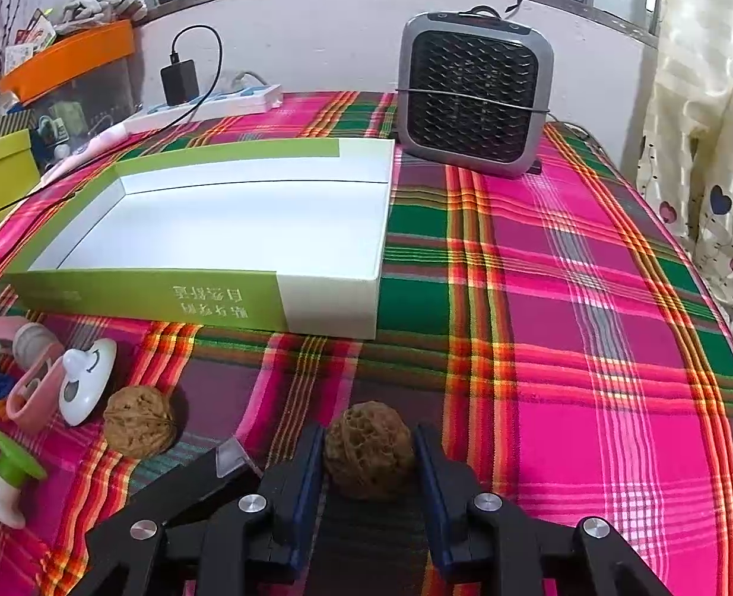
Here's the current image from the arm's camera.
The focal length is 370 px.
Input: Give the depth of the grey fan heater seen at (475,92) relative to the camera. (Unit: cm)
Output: 23.0
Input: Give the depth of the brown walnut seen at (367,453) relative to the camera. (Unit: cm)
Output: 9.6
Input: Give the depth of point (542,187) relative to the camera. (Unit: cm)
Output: 27.1
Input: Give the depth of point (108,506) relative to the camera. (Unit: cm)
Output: 9.6
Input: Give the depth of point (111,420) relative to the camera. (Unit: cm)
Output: 10.3
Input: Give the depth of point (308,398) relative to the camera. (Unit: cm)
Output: 13.5
